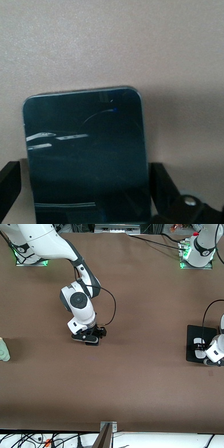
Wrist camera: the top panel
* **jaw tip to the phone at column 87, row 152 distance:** 4 centimetres
